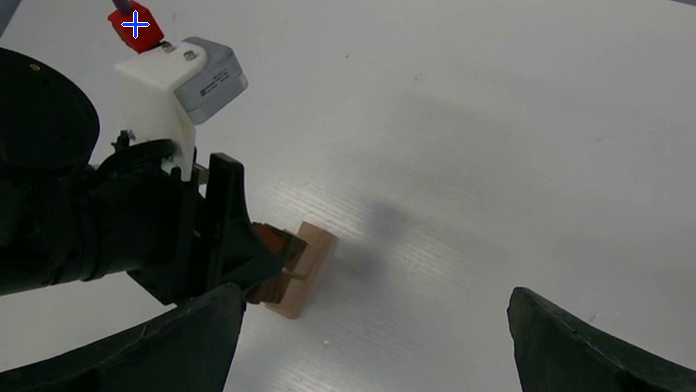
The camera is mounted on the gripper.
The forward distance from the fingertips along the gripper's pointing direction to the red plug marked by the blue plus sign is 157 millimeters.
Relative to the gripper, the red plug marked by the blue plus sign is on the left.
